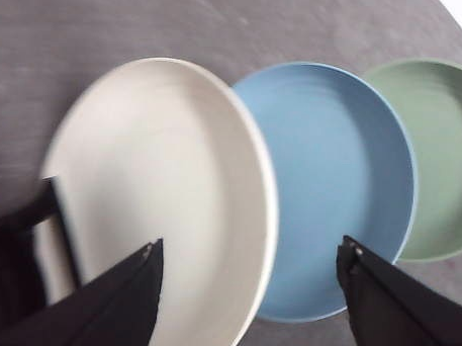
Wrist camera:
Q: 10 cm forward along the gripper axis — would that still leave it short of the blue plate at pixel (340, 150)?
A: yes
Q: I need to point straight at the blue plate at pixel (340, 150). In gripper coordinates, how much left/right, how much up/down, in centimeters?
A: 6.9 cm to the right, 4.6 cm down
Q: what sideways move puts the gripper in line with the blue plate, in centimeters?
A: 6.9 cm to the right
